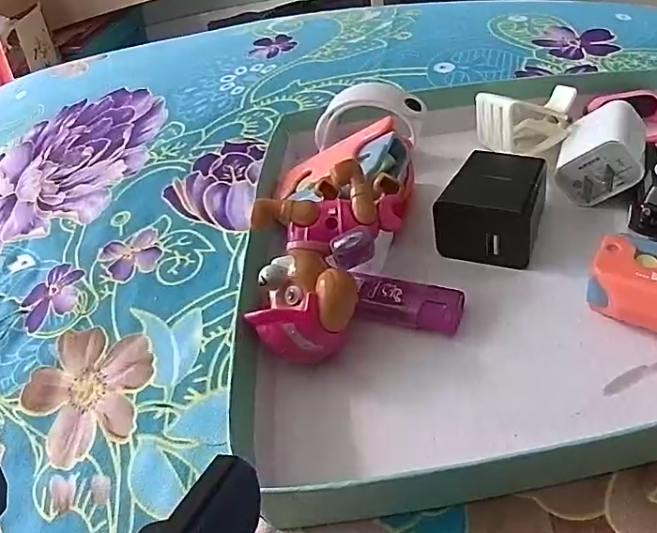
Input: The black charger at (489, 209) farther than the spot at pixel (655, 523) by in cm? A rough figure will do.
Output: 8 cm
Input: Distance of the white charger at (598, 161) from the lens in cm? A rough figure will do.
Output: 24 cm
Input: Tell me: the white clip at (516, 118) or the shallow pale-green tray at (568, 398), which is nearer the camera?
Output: the shallow pale-green tray
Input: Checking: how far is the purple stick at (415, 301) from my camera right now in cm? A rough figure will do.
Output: 23 cm
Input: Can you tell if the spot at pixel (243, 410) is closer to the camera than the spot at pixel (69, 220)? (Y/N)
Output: Y
